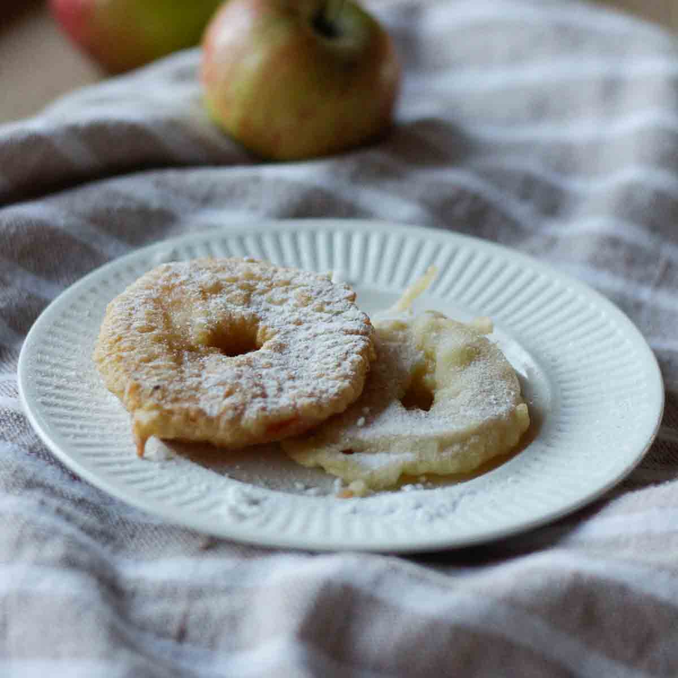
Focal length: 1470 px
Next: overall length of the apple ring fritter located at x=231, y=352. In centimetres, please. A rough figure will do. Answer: approximately 8 cm
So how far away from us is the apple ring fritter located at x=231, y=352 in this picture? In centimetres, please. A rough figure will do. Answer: approximately 45 cm
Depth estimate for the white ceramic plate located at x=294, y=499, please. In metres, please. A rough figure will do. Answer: approximately 0.40 m
